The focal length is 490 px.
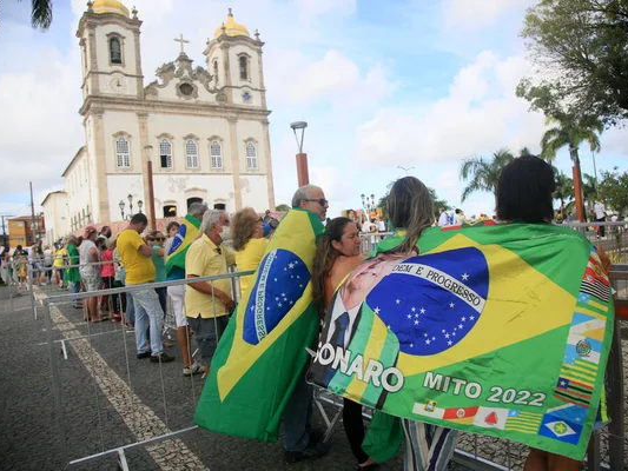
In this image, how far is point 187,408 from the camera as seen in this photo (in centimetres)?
441

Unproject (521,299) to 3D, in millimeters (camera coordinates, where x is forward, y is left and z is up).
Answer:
(1953, -833, -258)

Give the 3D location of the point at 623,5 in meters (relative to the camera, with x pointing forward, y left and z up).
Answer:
(16.39, -10.51, 7.82)

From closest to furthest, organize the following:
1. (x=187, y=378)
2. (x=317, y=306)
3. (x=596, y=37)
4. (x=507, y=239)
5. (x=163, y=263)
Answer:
(x=507, y=239)
(x=317, y=306)
(x=187, y=378)
(x=163, y=263)
(x=596, y=37)

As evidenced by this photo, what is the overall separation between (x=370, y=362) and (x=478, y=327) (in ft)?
1.67

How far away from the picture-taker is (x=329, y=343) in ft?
7.83

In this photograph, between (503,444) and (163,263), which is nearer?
(503,444)

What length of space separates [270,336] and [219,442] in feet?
4.24

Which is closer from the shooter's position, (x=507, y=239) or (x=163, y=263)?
(x=507, y=239)

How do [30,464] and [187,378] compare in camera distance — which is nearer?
[30,464]

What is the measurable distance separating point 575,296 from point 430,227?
2.63ft

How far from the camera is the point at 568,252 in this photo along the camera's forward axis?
1.93 meters

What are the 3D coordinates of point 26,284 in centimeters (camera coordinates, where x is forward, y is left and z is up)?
(2008, 1151, -196)

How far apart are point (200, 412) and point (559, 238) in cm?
232

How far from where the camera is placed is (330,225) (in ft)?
9.92

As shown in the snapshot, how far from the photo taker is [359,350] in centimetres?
225

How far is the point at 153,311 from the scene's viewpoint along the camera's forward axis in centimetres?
579

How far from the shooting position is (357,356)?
225 cm

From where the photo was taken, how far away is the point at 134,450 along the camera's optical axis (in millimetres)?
3736

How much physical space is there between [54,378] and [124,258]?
3282mm

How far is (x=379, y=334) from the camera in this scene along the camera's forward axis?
221cm

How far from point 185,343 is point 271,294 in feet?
8.87

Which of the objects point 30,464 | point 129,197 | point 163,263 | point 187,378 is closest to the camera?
point 30,464
